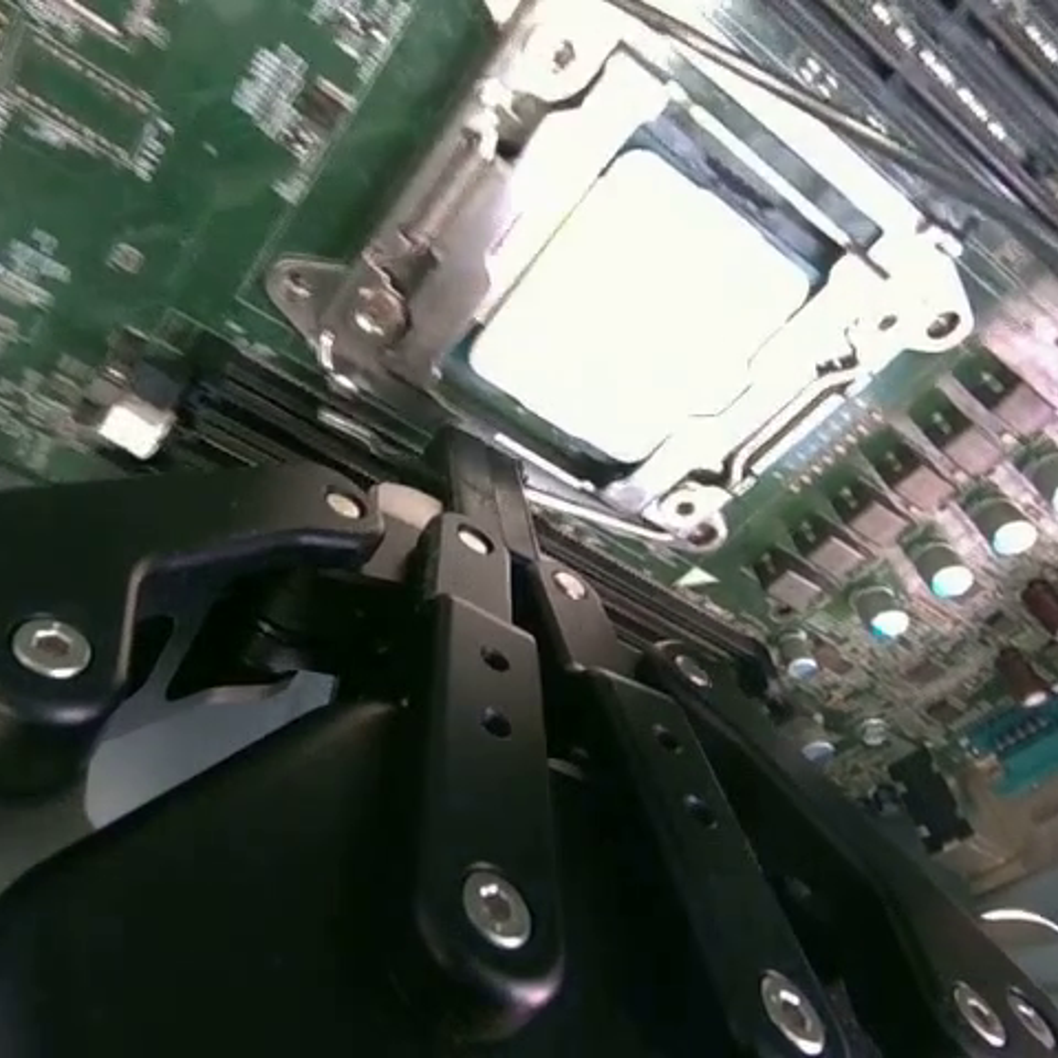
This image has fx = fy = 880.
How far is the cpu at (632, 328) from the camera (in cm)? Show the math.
Physical size ≈ 4.4 cm
Edge pixels: (558, 425), (728, 206)
Size in pixels = sqrt((728 - 558)^2 + (425 - 206)^2) = 277 px
Distance = focal length * physical size / size in pixels = 880 * 4.4 / 277 = 14.0 cm
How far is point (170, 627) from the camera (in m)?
0.094
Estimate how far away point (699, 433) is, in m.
0.158
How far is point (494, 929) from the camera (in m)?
0.061
